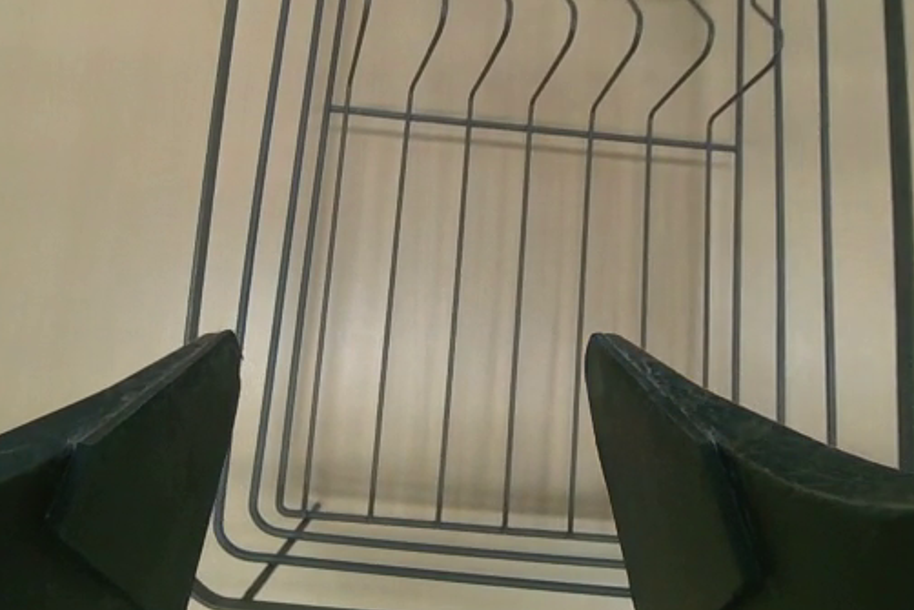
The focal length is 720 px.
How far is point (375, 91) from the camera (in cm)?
37.5
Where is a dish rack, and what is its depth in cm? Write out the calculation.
Pixel: (547, 135)
Opposite edges: (251, 195), (836, 244)
Size in the image = sqrt((836 - 251)^2 + (244 - 195)^2) = 587 px
Actual size: about 30.4 cm
Distance = focal length * actual size / size in the image = 720 * 30.4 / 587 = 37.3 cm
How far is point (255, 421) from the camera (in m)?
0.341
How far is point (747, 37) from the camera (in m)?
0.392
